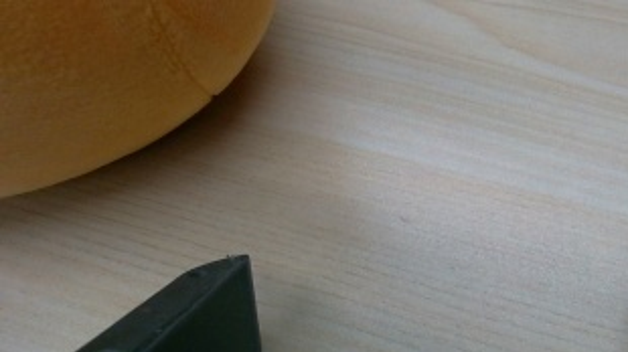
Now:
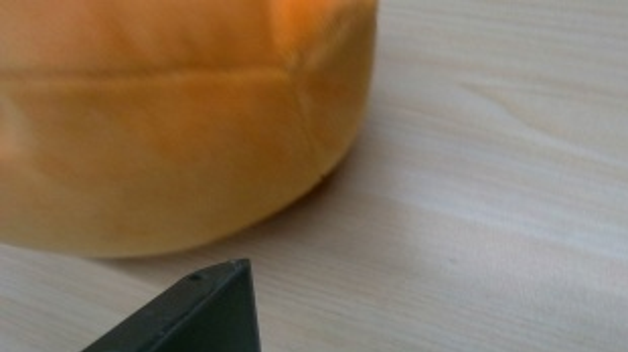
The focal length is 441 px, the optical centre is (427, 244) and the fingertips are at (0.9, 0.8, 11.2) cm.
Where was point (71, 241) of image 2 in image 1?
out of view
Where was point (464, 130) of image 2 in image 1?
[421, 50]
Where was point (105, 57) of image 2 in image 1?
out of view
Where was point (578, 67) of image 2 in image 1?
out of view
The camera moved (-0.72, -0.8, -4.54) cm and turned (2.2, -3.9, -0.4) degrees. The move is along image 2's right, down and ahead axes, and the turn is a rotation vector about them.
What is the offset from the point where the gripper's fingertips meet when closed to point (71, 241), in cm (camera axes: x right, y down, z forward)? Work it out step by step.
Same point in image 1: out of view, so can't triangulate
Depth ≈ 12.2 cm
Right of the camera ≈ -10.0 cm
Down from the camera ≈ -0.1 cm
From the fingertips = (right, down, depth) - fingertips = (-10.0, -0.1, 12.2) - (0.9, 0.8, 11.2) = (-10.9, -0.9, 1.0) cm
If I closed now, would that point be between the fingertips? no
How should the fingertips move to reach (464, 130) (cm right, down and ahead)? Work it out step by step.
Same point in image 1: (421, 50)
Lens distortion: small
With the camera's turn undone = (421, 50) rotated by (-2.2, 3.9, 0.4) degrees = (452, 70)
Disparity in y = 70 - 130 = -60 px
Pixels from centre = 70 - 244 = -174 px
Depth = (focal length · move down - pixels from centre · move ahead) / disparity = (441 · (-0.8) - (-174) · (-4.54)) / (-60) = (-352.8 - 789.96) / (-60) = -1142.76 / (-60) = 19.0 cm
Right of the camera = (x - centre x) · depth / focal length = (464 - 427) · 19.0 / 441 = 1.6 cm
Down from the camera = (y - centre y) · depth / focal length = (130 - 244) · 19.0 / 441 = -4.9 cm
From the fingertips = (right, down, depth) - fingertips = (1.6, -4.9, 19.0) - (0.9, 0.8, 11.2) = (0.7, -5.7, 7.8) cm
If I closed now, would that point be between the fingertips? no
